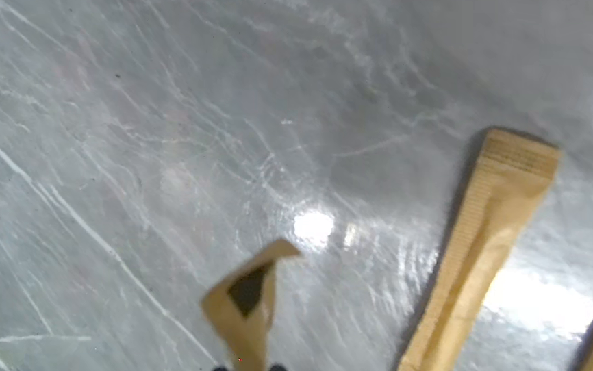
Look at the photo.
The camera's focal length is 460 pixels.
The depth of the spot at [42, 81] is 139 mm.
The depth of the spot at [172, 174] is 137 mm.
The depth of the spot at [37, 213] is 162 mm.
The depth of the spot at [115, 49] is 126 mm.
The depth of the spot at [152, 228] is 148 mm.
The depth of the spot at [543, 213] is 110 mm.
